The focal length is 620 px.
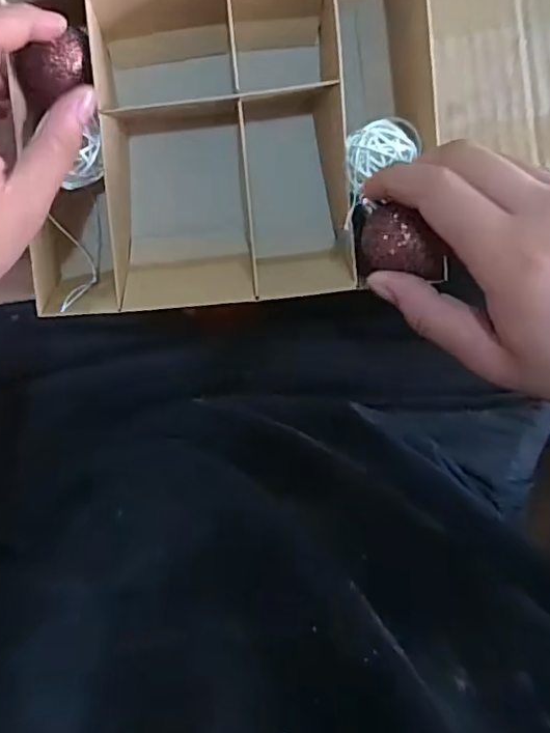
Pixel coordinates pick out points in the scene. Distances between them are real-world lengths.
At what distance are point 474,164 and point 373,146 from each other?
5.2cm

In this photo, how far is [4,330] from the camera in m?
0.466

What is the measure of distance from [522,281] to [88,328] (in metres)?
0.331

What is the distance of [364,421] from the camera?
424 millimetres

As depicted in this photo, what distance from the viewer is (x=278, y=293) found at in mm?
322

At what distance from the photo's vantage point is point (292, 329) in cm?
49.6

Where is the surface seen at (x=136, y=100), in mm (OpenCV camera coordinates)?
(-77, -149, 311)

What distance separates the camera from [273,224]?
13.99 inches

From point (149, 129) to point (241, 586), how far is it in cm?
24.2

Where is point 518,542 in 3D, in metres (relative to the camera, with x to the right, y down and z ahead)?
(0.111, 0.077, 0.330)

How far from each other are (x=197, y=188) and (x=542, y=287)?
0.605ft

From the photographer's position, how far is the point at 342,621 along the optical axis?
0.980 feet

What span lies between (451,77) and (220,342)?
0.849ft

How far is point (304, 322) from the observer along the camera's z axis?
0.494 metres

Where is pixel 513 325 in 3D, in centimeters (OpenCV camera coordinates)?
(9.1, -2.1, 25.7)

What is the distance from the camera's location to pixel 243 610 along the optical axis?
307 mm

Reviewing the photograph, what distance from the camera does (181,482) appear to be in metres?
0.381
